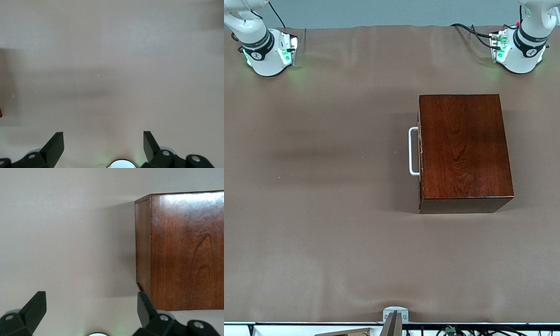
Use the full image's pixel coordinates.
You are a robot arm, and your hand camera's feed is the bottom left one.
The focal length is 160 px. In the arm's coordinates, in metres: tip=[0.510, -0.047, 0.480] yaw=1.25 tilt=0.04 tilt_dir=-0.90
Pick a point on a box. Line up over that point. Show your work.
Box: pixel (188, 247)
Where the gripper would land: (101, 241)
Offset right in the picture ≈ 0.246 m
Offset up in the picture ≈ 0.009 m (measured in the arm's xy plane; from this camera angle, the point appears below the landing spot)
Picture right, in the arm's axes = (cos(yaw), sin(yaw)) = (cos(1.25), sin(1.25)) = (0.315, 0.949)
Picture up, in the arm's axes = (-sin(yaw), cos(yaw)) = (-0.949, 0.315)
Move = offset right × picture right + offset up × picture up = 0.246 × (0.315, 0.949) + 0.009 × (-0.949, 0.315) = (0.069, 0.236) m
New position = tip + move = (0.510, -0.047) + (0.069, 0.236) = (0.579, 0.189) m
Length of the move = √(0.069² + 0.236²) = 0.246 m
Lined up already (within 0.02 m)? 0.246 ≥ 0.02, so no
